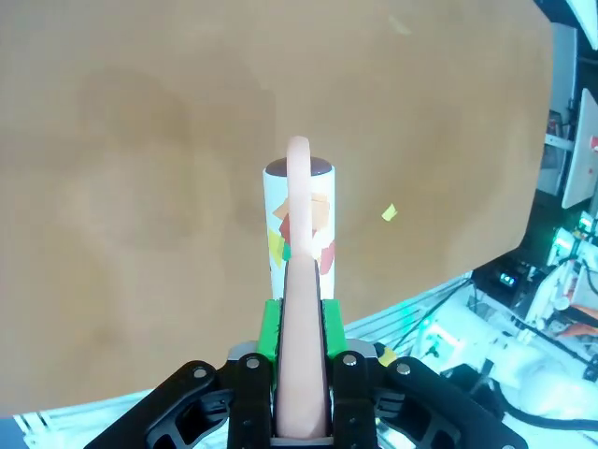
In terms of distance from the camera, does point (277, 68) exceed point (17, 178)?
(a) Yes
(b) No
(a) Yes

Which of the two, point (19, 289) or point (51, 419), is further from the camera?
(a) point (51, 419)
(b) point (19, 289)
(a) point (51, 419)

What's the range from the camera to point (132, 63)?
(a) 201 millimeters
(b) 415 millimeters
(a) 201 millimeters

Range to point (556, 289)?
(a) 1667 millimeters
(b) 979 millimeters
(a) 1667 millimeters

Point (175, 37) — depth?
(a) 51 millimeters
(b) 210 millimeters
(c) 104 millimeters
(b) 210 millimeters

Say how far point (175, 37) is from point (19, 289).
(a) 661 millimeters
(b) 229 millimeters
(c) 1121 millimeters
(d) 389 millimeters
(b) 229 millimeters

